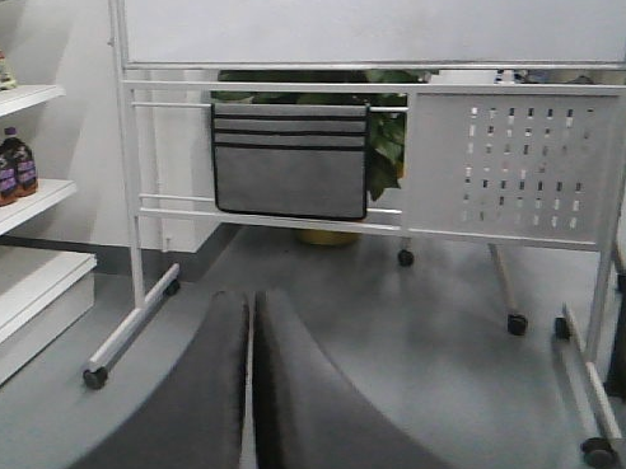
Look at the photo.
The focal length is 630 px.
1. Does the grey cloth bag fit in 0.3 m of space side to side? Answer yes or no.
No.
